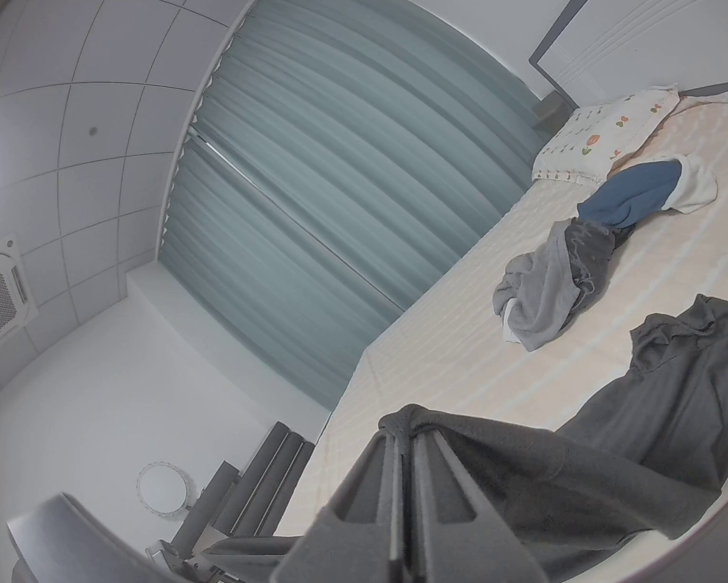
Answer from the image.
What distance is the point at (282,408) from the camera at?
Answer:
246 centimeters or so.
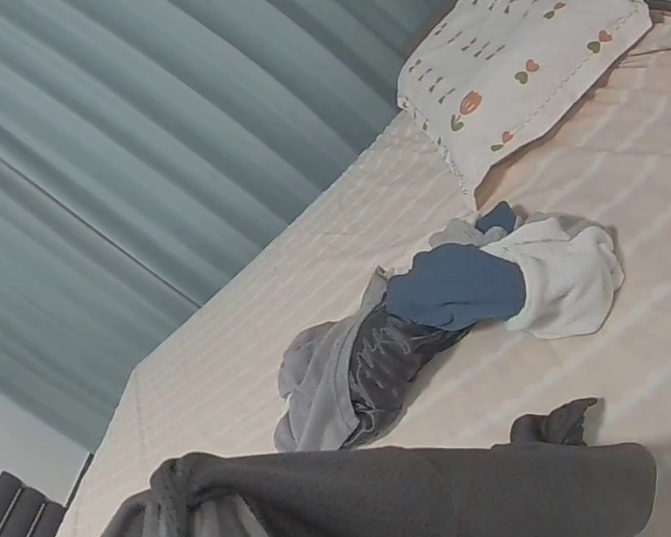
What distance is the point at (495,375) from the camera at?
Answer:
56 centimeters or so.
